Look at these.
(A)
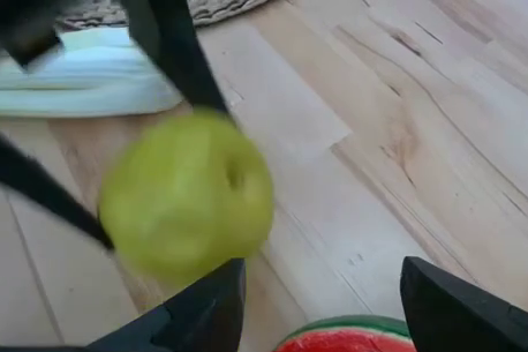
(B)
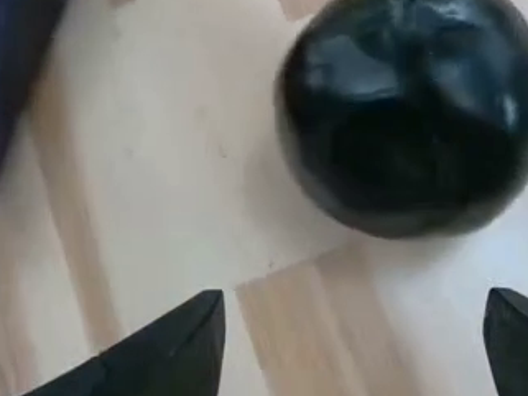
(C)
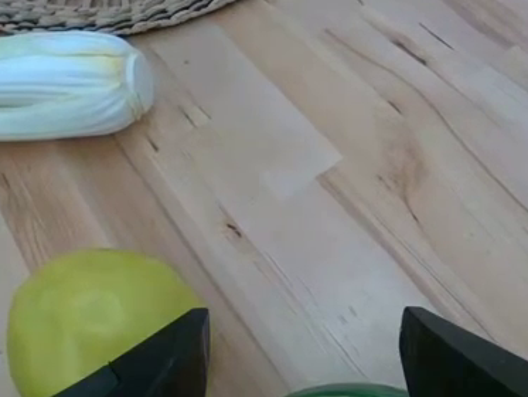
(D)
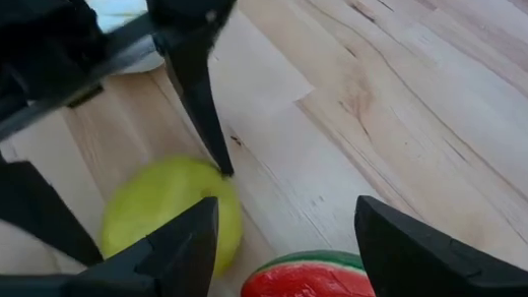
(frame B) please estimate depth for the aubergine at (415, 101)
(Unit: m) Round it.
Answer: ~0.11 meters
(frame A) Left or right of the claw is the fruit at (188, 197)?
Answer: left
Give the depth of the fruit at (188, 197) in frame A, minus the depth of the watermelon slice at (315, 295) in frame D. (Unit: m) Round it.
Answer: -0.03 meters
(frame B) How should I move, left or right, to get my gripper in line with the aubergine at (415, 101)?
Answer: right
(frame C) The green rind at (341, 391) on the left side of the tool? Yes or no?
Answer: no
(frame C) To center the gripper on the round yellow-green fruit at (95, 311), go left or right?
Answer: left
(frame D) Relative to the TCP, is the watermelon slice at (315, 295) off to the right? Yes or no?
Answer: yes
